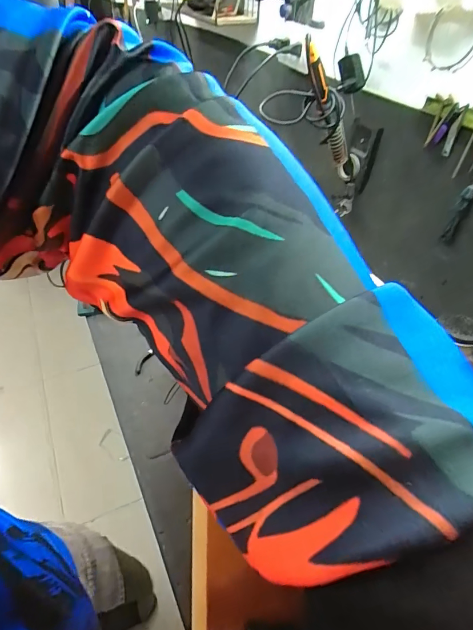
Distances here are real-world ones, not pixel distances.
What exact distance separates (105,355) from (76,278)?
515 mm

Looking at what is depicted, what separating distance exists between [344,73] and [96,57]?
2.269 feet

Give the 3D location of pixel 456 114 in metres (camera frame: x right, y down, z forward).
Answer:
(0.323, -0.295, 0.553)

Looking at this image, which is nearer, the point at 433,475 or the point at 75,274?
the point at 433,475

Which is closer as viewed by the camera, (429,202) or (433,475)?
(433,475)

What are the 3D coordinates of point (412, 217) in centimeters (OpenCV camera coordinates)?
(31.2, -17.4, 66.7)

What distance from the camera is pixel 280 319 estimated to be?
0.340ft

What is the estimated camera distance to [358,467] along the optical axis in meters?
0.083

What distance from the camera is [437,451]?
0.082m

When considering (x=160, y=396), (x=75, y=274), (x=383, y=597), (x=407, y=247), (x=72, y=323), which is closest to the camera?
(x=383, y=597)

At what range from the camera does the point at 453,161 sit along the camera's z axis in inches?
22.95

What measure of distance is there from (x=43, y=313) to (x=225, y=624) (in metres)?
1.378

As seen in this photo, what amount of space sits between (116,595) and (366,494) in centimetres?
52.4

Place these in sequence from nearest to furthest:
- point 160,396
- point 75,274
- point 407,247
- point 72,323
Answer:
point 75,274 < point 160,396 < point 407,247 < point 72,323

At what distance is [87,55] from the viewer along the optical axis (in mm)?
134

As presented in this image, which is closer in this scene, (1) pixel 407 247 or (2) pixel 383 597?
(2) pixel 383 597

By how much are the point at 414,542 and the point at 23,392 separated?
1.612m

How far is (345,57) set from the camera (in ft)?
2.133

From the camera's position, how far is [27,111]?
13.1 cm

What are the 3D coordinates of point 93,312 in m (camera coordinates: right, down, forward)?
(-0.267, -0.005, 0.702)

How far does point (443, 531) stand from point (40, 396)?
1.594 m

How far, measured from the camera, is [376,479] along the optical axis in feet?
0.268

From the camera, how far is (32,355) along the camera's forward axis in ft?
4.609
